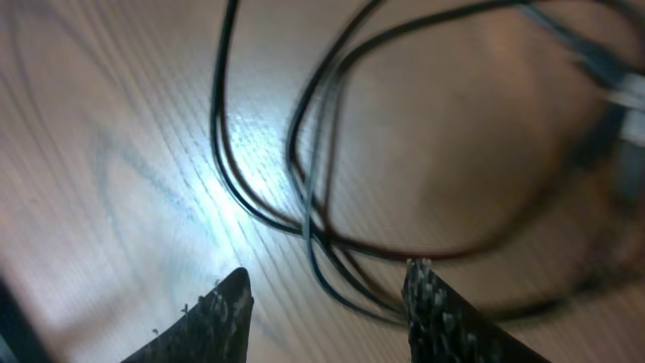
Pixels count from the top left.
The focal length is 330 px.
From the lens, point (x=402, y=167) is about 17.1 cm away.
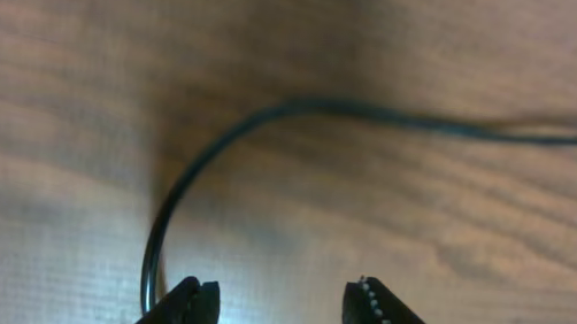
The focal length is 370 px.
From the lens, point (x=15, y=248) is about 12.2 cm away.
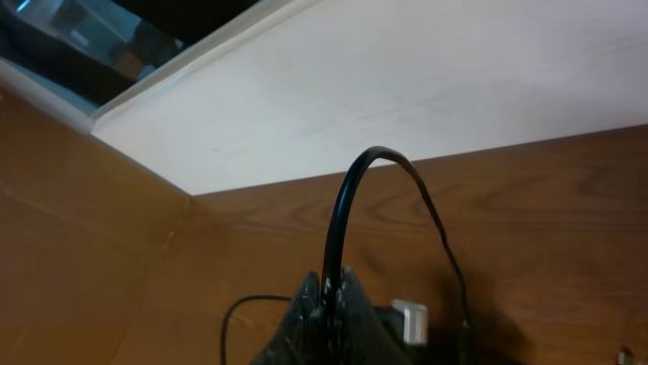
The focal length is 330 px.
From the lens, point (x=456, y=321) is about 45.2 cm away.
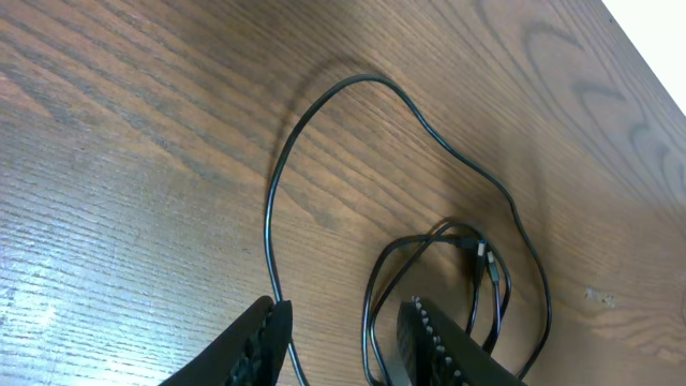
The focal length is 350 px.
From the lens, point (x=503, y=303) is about 36.3 cm away.
